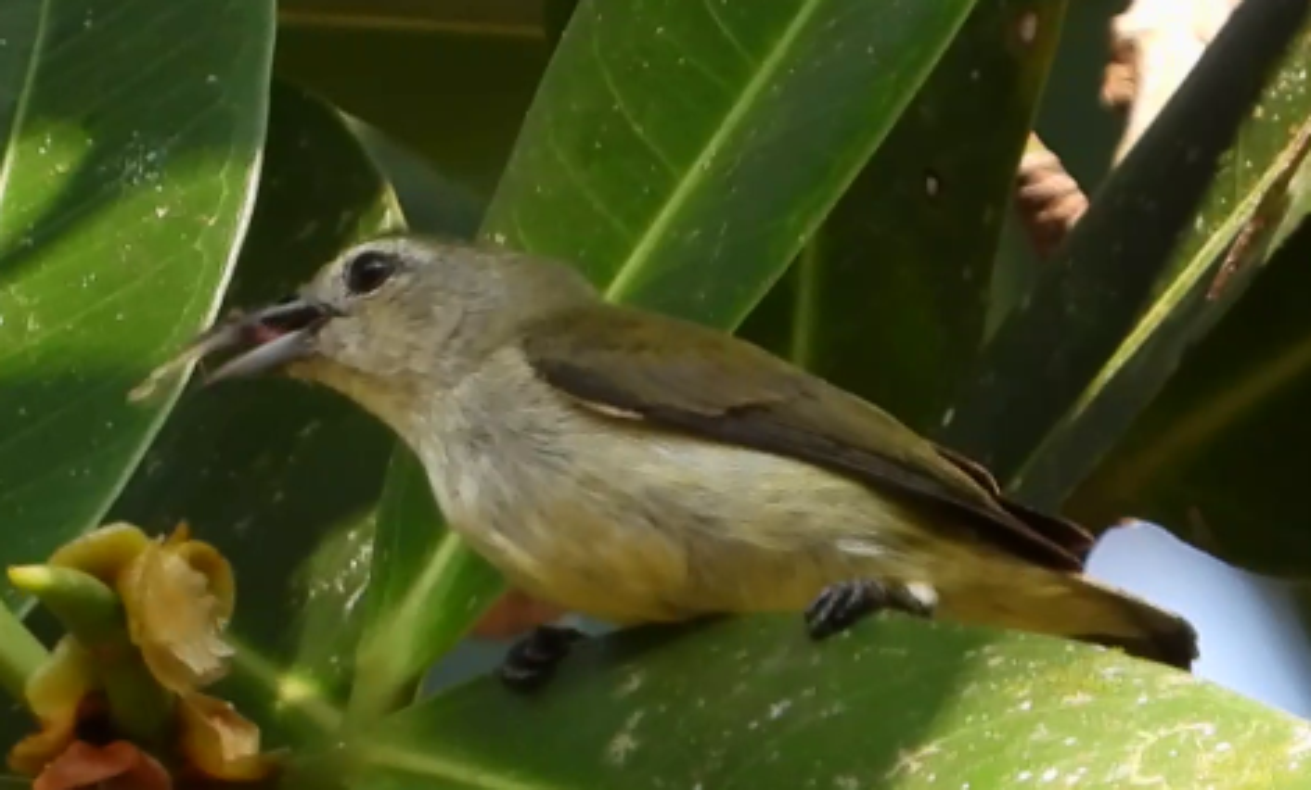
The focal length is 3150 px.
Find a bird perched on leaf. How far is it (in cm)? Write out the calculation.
Location: (669, 463)
Opposite edges: (251, 312), (1195, 646)
Apparent size = √((1195 − 251)² + (646 − 312)²) = 1001 px
True size ≈ 8.3 cm
Distance from the camera = focal length × true size / apparent size = 3150 × 8.3 / 1001 = 26.1 cm
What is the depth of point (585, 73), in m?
0.27
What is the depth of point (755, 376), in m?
0.27
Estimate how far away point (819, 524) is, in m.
0.26
